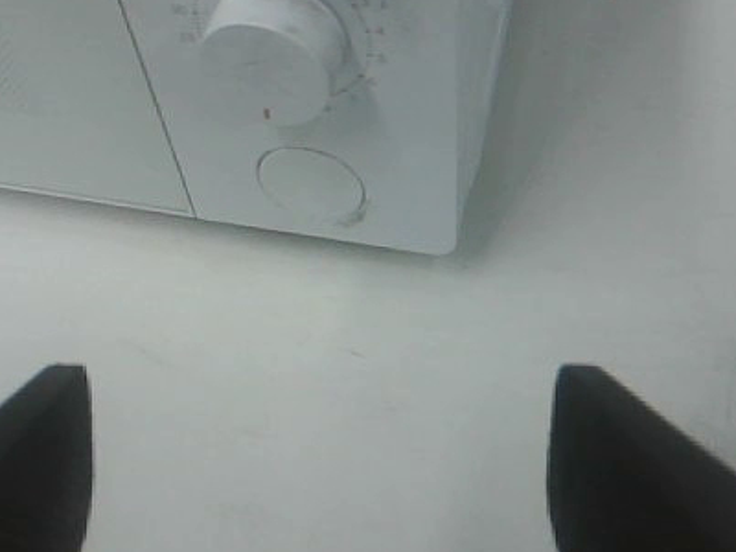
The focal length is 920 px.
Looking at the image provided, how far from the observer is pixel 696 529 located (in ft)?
0.285

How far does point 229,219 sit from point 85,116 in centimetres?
6.0

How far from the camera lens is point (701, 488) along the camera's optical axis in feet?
0.300

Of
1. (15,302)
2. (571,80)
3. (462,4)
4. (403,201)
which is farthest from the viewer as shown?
(571,80)

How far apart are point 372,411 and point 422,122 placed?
3.75 inches

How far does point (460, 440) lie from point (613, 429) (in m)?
0.188

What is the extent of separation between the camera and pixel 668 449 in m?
0.099

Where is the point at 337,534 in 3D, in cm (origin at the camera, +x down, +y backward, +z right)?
(7.4, -27.3, -0.9)

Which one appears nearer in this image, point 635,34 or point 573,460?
point 573,460

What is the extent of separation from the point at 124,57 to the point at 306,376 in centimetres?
11.7

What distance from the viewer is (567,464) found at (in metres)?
0.119

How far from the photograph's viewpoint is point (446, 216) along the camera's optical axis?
290 mm

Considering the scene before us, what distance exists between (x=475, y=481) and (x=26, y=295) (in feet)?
0.560

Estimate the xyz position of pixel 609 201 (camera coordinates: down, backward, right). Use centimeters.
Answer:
(-2.8, -34.1, 8.8)

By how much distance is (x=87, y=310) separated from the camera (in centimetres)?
32.4

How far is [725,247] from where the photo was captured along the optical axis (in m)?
0.326

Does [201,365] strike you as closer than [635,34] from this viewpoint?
Yes

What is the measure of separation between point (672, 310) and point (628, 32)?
14.3 centimetres

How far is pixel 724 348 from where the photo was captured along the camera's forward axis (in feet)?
0.993

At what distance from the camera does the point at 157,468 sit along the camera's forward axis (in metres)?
0.288

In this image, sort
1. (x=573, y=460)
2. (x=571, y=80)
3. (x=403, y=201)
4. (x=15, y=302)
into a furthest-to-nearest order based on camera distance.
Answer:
(x=571, y=80)
(x=15, y=302)
(x=403, y=201)
(x=573, y=460)

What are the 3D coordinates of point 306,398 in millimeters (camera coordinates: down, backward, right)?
(39, -300, -20)

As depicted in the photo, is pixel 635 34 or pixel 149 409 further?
pixel 635 34
